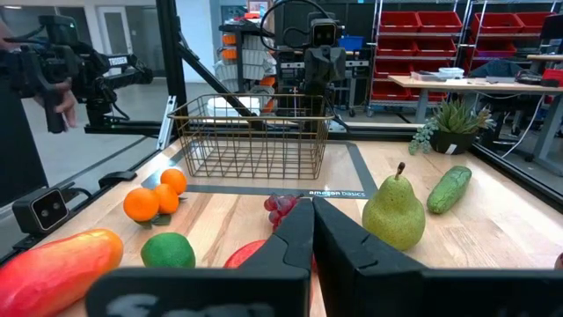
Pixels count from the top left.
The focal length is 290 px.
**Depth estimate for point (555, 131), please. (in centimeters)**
Estimated at 260.7 centimeters.

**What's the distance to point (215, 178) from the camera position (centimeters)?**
I'd say 52.8 centimeters.

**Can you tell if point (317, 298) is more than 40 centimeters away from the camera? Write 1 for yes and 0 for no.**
0

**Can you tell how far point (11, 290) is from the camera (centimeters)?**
Estimated at 22.1 centimeters.

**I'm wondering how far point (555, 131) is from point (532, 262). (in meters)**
About 3.225 meters, straight-line.

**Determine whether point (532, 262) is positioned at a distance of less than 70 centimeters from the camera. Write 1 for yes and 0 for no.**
1

